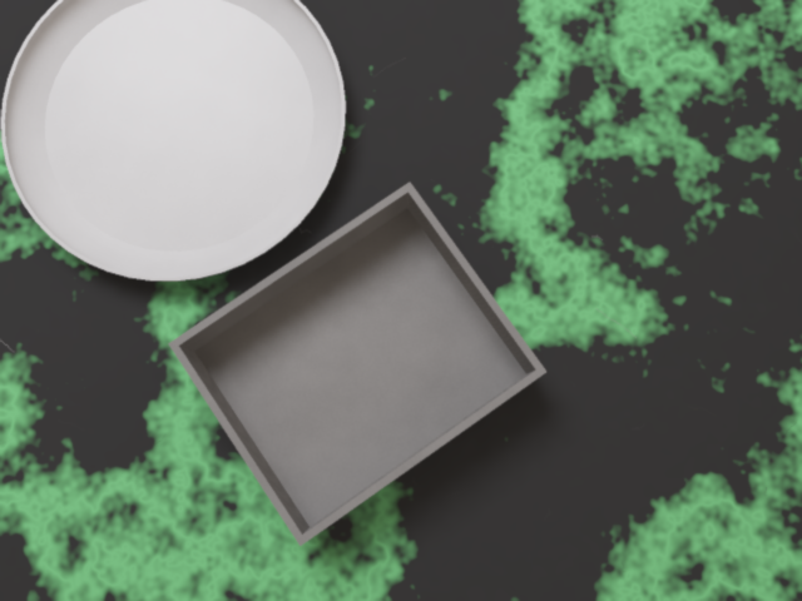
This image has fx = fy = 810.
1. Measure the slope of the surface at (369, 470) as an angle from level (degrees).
0 degrees
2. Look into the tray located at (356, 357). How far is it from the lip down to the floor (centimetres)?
2.4 cm
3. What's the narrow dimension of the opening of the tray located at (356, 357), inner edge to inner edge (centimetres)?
8.5 cm
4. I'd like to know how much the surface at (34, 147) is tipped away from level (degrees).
21 degrees
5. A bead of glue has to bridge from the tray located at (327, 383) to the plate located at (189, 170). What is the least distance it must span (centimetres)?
1.3 cm
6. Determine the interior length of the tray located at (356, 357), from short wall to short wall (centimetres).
10.6 cm
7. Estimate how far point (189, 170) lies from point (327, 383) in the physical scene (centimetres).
10.8 cm
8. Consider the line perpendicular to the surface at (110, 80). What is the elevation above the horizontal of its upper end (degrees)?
90 degrees
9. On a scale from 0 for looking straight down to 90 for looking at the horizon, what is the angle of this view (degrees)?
9 degrees
